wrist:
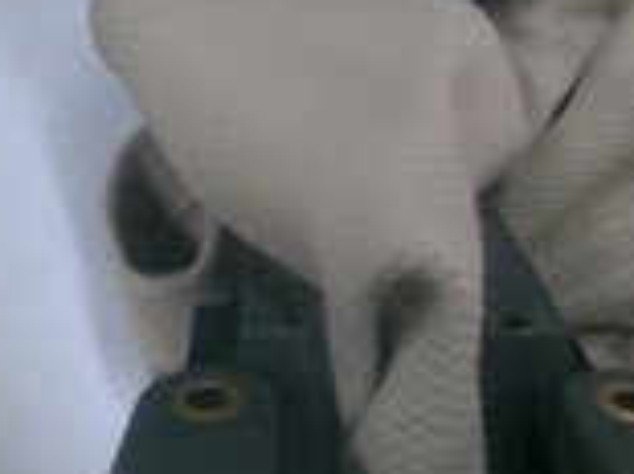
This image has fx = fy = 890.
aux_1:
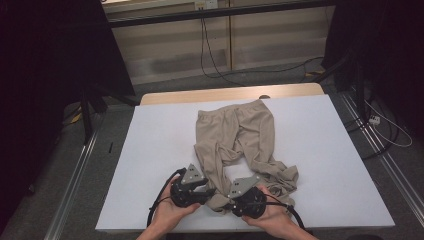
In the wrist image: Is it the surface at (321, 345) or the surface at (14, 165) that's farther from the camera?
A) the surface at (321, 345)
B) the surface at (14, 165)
B
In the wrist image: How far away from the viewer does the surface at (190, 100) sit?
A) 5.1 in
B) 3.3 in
B
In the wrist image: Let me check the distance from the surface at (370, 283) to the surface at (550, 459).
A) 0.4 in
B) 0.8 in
B
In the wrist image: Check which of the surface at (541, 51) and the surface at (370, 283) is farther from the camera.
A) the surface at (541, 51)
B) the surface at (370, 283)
A
